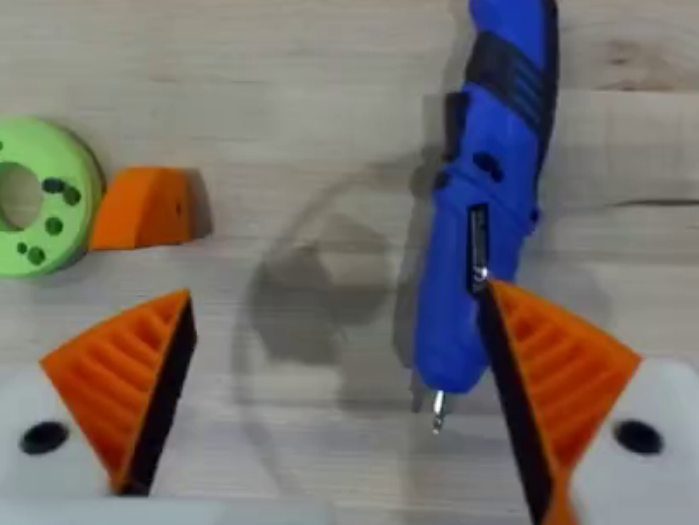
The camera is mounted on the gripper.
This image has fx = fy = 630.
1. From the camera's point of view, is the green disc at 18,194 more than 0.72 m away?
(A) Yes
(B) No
B
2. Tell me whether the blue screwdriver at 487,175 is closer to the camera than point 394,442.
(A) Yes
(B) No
A
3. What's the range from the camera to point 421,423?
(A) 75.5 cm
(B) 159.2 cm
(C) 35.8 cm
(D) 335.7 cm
C
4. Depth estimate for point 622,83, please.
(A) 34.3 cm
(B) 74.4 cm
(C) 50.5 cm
A
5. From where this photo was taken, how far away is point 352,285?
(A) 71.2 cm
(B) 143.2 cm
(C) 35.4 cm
C
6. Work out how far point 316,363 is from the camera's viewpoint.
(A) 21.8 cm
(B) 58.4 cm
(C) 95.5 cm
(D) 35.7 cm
D
